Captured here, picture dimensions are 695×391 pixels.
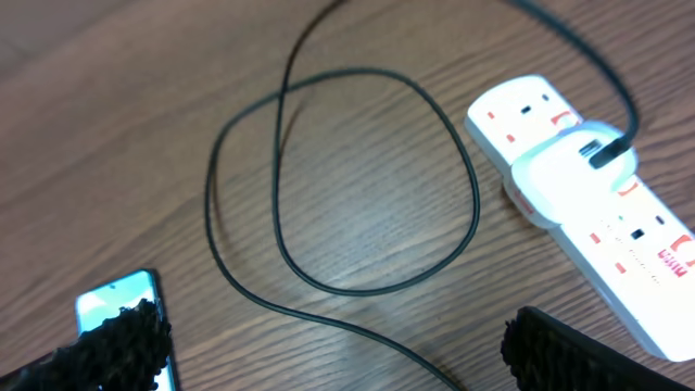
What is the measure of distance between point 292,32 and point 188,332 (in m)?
0.289

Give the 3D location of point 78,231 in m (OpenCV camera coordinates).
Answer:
(-0.250, 0.036, 0.329)

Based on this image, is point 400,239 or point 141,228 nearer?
point 400,239

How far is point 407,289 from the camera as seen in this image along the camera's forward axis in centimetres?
26.6

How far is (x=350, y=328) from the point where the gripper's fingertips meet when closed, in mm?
158

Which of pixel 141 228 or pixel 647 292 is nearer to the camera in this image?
pixel 647 292

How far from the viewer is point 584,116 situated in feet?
0.902

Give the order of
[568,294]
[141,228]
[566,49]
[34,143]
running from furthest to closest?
1. [34,143]
2. [141,228]
3. [566,49]
4. [568,294]

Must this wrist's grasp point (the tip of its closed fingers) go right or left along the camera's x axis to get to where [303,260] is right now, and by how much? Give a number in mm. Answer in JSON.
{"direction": "left", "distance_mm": 33}

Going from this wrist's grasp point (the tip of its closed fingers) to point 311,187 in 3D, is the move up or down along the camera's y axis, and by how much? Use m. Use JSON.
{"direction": "up", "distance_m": 0.040}

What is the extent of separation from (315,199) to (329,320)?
0.100 m

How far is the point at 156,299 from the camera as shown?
28.8cm

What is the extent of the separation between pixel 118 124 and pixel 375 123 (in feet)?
0.850

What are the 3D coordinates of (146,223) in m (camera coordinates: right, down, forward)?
(-0.180, 0.027, 0.319)

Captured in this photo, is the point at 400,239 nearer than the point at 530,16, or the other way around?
the point at 400,239

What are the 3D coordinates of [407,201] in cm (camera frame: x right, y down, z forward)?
(5.1, 0.6, 28.3)

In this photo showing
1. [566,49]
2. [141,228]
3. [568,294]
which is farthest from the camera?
[141,228]

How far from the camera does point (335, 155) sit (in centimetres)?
30.4

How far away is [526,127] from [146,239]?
1.076 ft

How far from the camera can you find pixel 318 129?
313 millimetres

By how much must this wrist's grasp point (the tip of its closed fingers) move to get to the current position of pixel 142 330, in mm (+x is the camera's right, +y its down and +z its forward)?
(-47, -3, -13)

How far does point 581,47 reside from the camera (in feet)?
0.953

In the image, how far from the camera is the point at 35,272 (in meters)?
0.326

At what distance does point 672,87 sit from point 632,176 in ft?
0.315

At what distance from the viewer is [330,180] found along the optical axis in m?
0.299

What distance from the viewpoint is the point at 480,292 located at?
0.842ft

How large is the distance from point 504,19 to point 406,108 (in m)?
0.119
